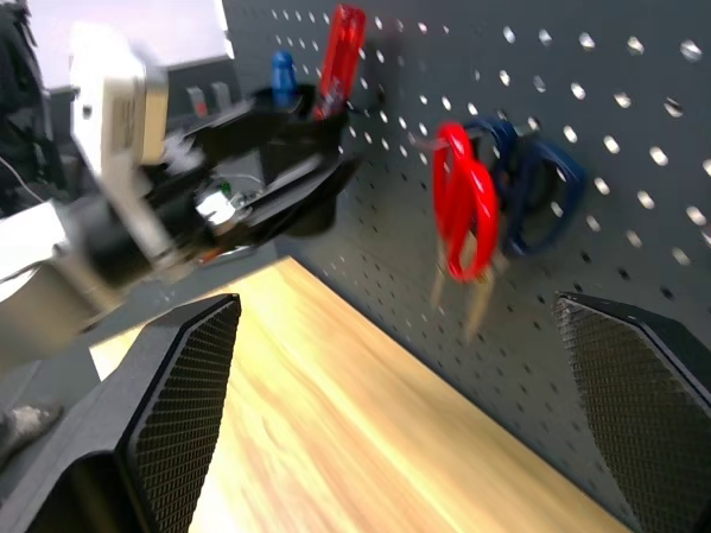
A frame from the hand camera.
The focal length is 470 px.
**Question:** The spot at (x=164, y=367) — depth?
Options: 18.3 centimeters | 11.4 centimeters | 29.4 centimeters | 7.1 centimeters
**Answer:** 7.1 centimeters

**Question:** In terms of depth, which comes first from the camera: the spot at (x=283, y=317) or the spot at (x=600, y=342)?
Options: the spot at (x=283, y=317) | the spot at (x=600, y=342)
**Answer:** the spot at (x=600, y=342)

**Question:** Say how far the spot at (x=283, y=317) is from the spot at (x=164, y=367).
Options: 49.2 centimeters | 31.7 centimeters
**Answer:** 49.2 centimeters

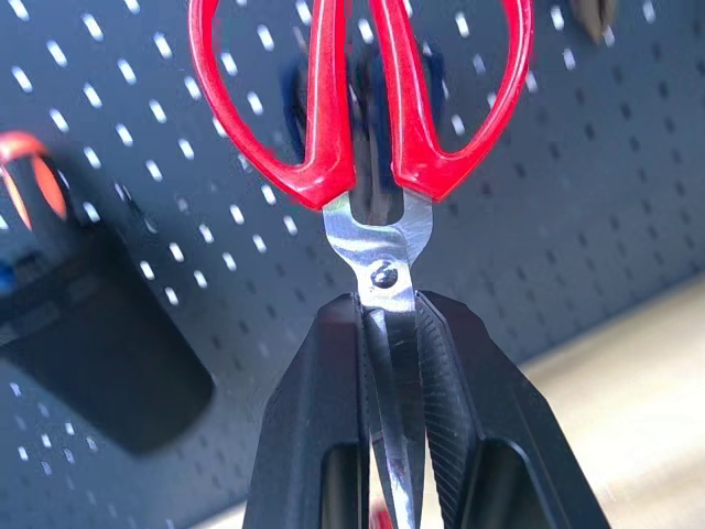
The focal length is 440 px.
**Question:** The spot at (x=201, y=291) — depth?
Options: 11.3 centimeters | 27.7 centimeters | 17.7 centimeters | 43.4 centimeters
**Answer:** 27.7 centimeters

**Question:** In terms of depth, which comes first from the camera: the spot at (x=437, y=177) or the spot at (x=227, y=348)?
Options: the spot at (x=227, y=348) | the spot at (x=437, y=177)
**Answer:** the spot at (x=437, y=177)

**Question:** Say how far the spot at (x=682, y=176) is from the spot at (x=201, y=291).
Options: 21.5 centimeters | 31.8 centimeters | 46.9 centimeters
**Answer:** 31.8 centimeters

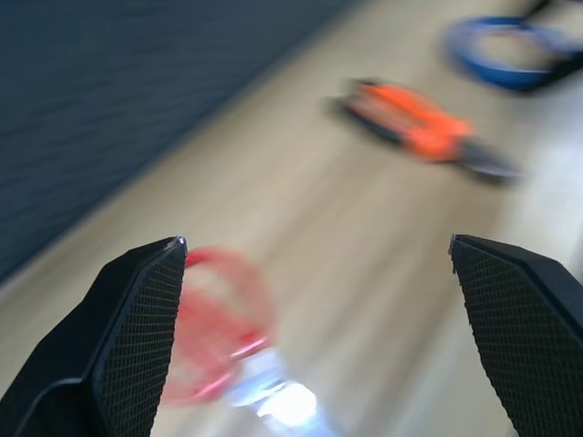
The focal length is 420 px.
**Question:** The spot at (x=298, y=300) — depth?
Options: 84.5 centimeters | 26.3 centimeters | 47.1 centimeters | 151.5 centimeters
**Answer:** 26.3 centimeters

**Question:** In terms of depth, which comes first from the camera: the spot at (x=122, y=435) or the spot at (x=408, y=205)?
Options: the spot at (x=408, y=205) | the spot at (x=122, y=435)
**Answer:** the spot at (x=122, y=435)

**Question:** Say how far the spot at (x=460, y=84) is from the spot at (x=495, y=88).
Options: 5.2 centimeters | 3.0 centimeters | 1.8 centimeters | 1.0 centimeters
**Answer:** 3.0 centimeters

